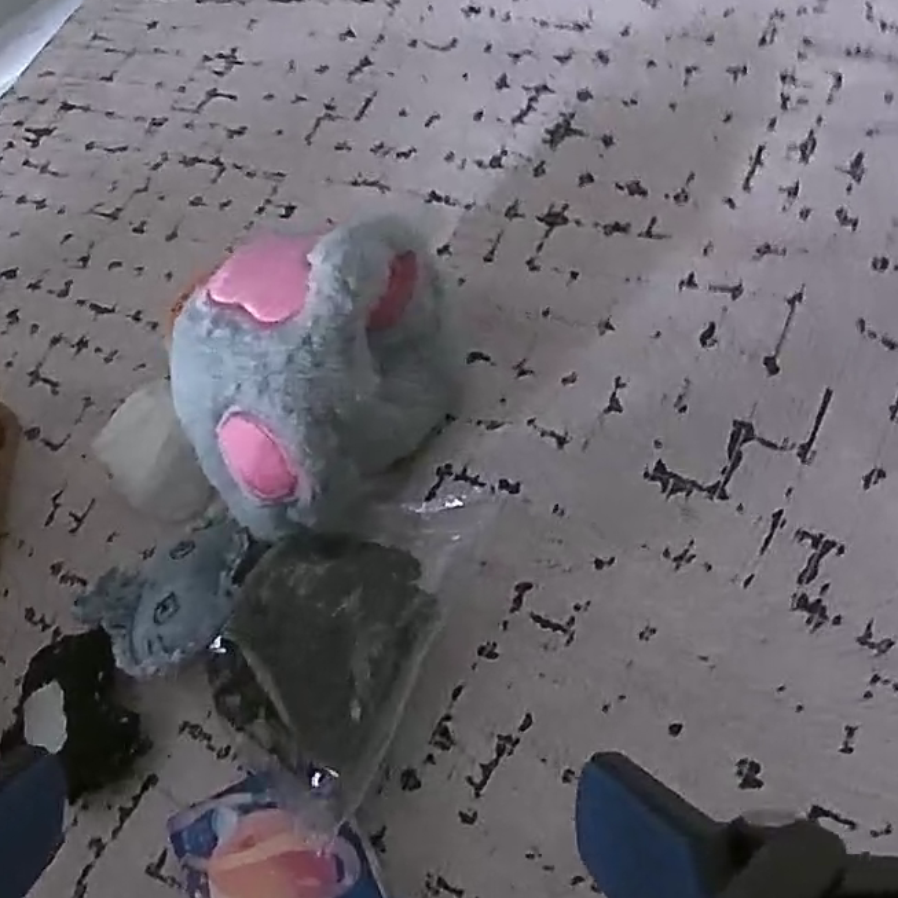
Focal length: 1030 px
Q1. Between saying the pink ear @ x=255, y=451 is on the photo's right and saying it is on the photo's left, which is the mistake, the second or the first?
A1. the first

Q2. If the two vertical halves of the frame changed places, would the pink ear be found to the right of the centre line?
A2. yes

